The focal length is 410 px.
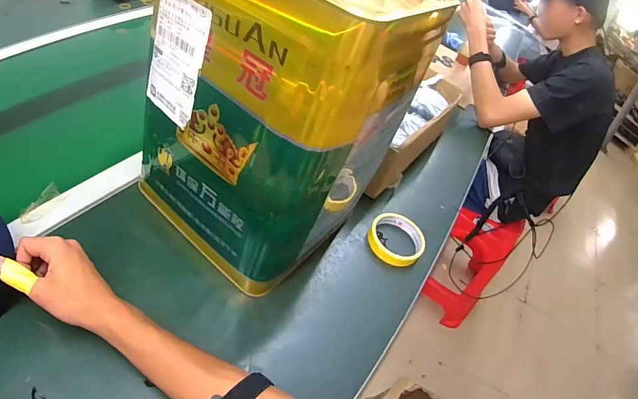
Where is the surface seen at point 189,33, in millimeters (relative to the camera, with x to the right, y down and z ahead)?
(-114, -144, 326)

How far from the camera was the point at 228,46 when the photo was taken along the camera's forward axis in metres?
0.308

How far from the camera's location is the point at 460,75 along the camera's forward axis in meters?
1.228

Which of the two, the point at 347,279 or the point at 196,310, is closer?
the point at 196,310

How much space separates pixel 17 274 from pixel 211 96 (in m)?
0.258

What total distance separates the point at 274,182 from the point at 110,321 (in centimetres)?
20.4

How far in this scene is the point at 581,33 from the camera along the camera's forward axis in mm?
907

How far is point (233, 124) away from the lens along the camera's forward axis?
343 millimetres

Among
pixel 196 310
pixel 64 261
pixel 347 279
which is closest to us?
pixel 64 261

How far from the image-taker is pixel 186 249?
49.5cm

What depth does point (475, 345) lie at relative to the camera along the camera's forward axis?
149.0 cm

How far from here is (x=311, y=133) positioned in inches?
12.40

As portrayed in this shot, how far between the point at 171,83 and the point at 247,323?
0.920 ft

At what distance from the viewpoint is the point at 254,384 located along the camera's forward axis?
0.343m

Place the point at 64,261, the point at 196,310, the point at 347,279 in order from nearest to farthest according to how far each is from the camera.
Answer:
the point at 64,261, the point at 196,310, the point at 347,279

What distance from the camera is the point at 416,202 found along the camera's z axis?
697mm

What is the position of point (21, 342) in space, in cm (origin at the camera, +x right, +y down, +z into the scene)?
(-30.7, 16.5, 32.9)

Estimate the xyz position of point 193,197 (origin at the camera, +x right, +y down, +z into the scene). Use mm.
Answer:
(-135, -1, 430)

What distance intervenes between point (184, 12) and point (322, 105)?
6.09 inches

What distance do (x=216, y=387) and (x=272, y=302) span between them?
17.2cm

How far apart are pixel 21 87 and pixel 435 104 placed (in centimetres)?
78.8

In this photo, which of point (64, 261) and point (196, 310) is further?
point (196, 310)
